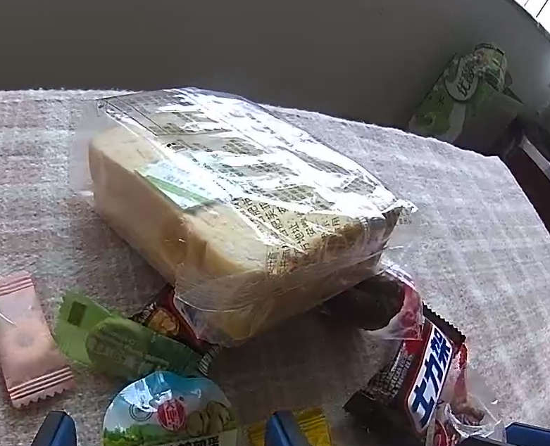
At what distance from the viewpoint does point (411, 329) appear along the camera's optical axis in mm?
171

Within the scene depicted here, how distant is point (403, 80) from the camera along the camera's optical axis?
83.6 centimetres

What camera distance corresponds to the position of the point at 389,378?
0.521 feet

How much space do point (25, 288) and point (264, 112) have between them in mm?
121

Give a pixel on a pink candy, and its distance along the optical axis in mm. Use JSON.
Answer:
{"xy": [28, 345], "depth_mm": 117}

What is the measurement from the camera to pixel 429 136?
88.3cm

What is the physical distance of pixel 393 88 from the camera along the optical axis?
84.8 cm

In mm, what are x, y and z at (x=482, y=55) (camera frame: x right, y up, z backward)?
(441, 356, -776)

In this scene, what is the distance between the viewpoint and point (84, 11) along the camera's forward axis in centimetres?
50.4

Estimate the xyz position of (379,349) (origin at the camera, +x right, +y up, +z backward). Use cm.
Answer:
(4.9, -5.5, -18.9)

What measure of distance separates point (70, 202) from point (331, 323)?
123mm

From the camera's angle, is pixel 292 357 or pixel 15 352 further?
pixel 292 357

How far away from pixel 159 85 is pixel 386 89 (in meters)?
0.454

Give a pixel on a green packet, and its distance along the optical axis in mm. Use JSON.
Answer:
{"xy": [123, 342], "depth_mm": 124}

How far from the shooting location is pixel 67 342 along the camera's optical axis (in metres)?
0.125

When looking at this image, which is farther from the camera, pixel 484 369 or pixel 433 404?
pixel 484 369

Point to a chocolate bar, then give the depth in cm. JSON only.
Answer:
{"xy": [426, 384], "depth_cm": 16.2}

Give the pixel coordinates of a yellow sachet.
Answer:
(310, 433)

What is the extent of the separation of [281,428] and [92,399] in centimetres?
6.5

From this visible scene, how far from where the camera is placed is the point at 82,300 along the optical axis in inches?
4.82
